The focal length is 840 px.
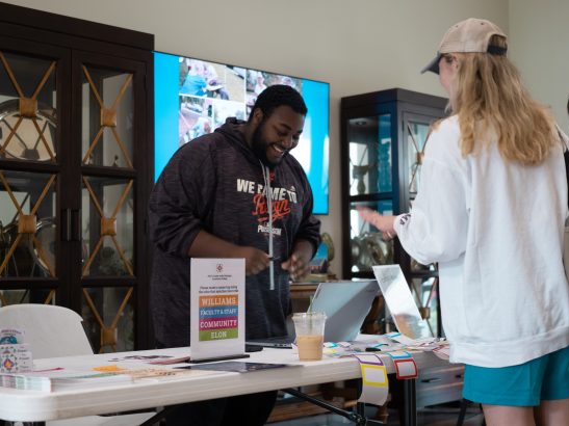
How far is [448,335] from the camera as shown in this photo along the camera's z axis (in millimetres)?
1716

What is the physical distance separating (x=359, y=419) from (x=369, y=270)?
10.1 feet

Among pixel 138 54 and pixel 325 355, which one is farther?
pixel 138 54

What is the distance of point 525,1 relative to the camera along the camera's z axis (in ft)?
22.4

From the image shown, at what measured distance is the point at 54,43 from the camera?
3.49 m

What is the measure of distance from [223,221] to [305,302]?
2.26m

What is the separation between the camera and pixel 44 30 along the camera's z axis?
11.4ft

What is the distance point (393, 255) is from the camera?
5.18 metres

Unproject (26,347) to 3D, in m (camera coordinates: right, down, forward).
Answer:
(-0.52, 0.27, 1.71)

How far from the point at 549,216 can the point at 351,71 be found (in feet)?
13.1

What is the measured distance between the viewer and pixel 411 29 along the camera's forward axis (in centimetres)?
604

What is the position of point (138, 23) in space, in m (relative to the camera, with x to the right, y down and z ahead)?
(-0.75, -0.98, 4.36)

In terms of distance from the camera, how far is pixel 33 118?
345cm

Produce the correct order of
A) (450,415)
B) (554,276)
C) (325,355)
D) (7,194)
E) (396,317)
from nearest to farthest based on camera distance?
(554,276) → (325,355) → (396,317) → (7,194) → (450,415)

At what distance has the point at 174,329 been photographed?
234cm

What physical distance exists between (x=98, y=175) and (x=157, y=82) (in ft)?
2.88

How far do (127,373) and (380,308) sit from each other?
3287 millimetres

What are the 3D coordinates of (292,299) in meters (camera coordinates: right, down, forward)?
(0.04, 0.46, 4.46)

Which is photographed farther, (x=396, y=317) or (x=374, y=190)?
(x=374, y=190)

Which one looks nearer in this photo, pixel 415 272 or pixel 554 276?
pixel 554 276

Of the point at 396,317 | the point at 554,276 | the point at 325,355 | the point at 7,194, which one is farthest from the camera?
the point at 7,194

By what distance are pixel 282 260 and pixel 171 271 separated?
1.09 feet

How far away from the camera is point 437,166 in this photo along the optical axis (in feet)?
5.55
